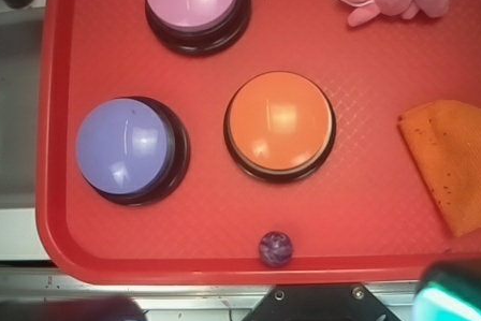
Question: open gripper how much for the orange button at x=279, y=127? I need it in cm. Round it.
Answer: 8 centimetres, roughly.

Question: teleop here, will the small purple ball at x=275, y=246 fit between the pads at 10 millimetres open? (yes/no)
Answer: no

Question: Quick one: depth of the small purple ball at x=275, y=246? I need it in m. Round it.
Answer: About 0.26 metres from the camera.

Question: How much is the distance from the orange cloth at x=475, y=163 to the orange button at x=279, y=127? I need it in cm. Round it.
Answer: It comes to 15 centimetres.

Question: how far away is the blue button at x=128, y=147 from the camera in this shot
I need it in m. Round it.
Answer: The blue button at x=128, y=147 sits about 0.25 metres away.

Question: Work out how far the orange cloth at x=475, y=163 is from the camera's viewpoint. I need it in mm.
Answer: It's 263 millimetres away.

